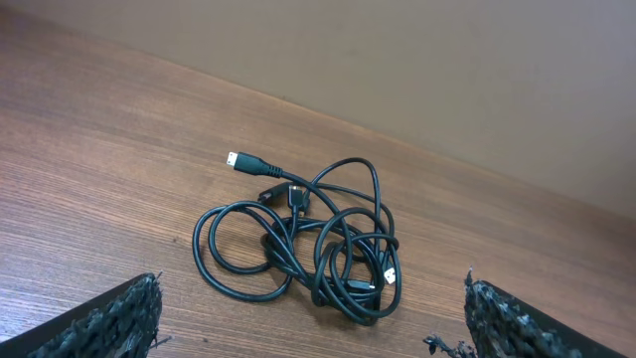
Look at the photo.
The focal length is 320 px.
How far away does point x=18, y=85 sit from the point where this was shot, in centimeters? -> Estimated at 37.0 centimeters.
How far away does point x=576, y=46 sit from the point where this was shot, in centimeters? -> Estimated at 52.1 centimeters.
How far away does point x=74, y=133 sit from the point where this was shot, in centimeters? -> Estimated at 33.6 centimeters.
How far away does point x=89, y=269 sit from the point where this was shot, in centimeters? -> Estimated at 23.0 centimeters.
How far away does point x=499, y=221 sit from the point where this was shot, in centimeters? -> Estimated at 49.2 centimeters.
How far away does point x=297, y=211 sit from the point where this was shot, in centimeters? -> Estimated at 32.8 centimeters.
